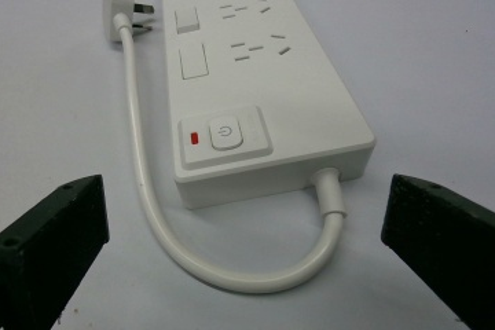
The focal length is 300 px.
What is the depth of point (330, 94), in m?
0.138
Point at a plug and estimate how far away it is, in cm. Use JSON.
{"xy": [113, 35], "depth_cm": 21.7}
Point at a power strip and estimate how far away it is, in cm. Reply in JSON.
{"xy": [268, 124], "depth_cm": 13.3}
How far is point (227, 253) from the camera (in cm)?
12.8
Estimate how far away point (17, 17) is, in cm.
27.9
